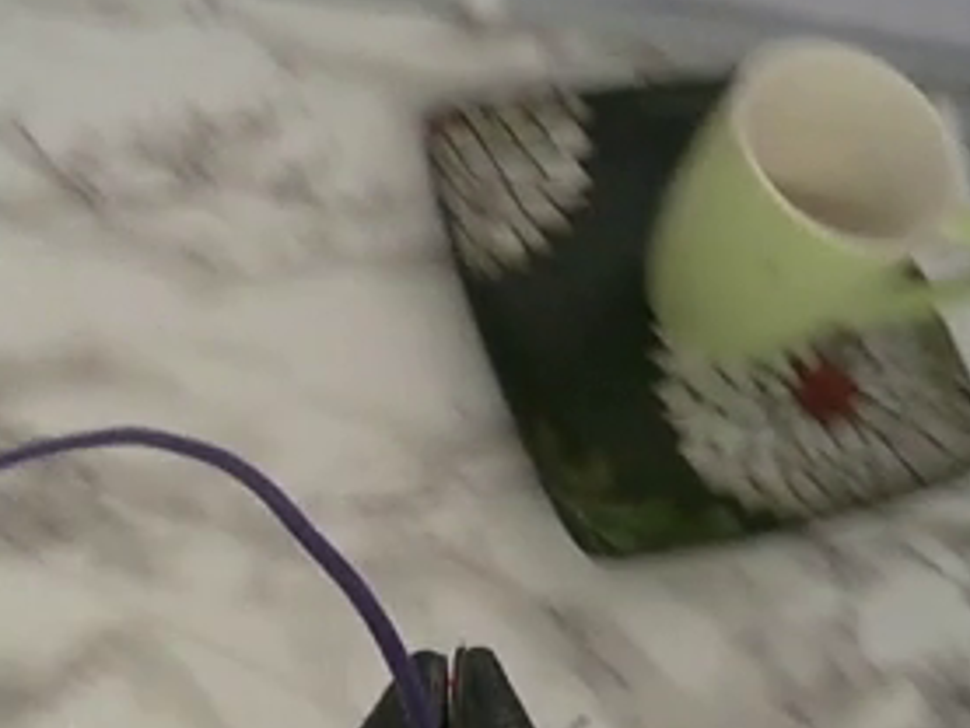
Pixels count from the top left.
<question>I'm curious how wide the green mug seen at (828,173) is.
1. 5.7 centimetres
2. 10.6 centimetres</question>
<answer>2</answer>
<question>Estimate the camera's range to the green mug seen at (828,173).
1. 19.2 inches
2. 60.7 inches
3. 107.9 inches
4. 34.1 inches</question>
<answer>1</answer>
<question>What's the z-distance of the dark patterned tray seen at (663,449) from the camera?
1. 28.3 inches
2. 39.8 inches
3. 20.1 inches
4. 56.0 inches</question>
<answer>3</answer>
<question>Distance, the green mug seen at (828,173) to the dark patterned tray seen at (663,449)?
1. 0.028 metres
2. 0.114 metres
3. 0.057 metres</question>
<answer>2</answer>
